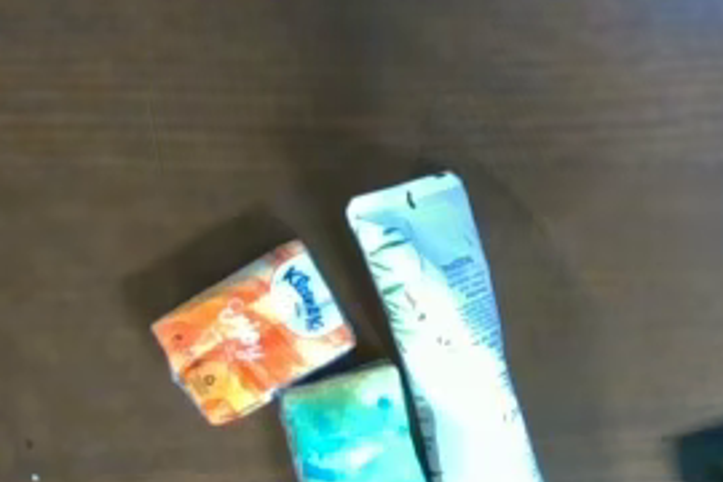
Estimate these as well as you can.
Q1. the orange pack near (255, 330), width
Give it in mm. A rough figure will do. Tell me briefly.
A1. The real width of the orange pack near (255, 330) is roughly 52 millimeters.

Q2. how long is the thing, the orange pack near (255, 330)
Give it in mm. A rough figure will do. Tell me briefly.
A2. The physical length of the orange pack near (255, 330) comes to roughly 76 millimeters.

